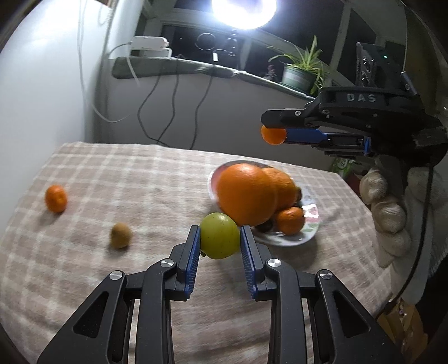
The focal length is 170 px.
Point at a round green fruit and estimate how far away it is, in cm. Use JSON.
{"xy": [220, 235], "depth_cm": 11.4}
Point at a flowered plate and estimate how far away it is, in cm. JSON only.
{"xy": [309, 232], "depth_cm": 20.7}
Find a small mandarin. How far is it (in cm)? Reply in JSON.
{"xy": [290, 220], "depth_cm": 19.8}
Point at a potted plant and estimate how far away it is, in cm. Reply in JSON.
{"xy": [297, 73], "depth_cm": 56.7}
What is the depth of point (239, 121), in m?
0.62
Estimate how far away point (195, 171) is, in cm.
30.6
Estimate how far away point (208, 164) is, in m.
0.33
